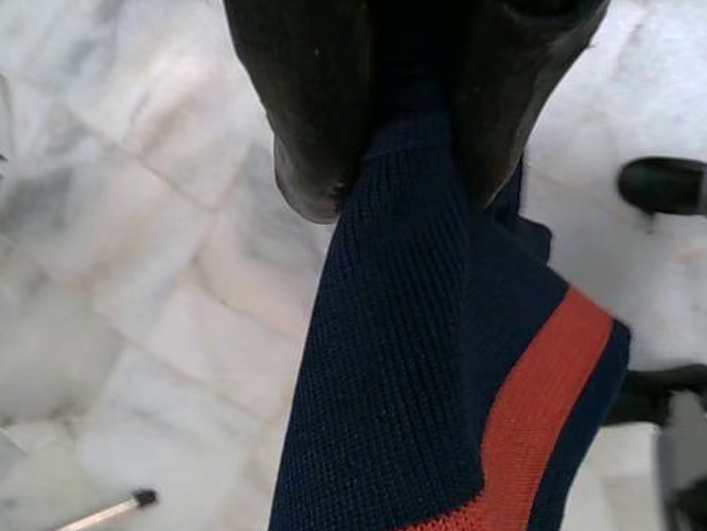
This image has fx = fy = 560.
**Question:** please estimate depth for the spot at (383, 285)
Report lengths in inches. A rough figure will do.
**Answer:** 3 inches.

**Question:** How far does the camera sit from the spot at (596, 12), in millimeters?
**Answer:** 64 millimeters.

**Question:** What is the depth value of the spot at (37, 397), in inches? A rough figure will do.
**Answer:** 38 inches.

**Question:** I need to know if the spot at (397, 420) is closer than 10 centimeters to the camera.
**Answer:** Yes.

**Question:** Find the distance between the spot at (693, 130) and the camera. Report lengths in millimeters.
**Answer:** 686 millimeters.

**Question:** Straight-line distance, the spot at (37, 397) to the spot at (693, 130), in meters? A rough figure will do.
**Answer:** 1.08 meters.

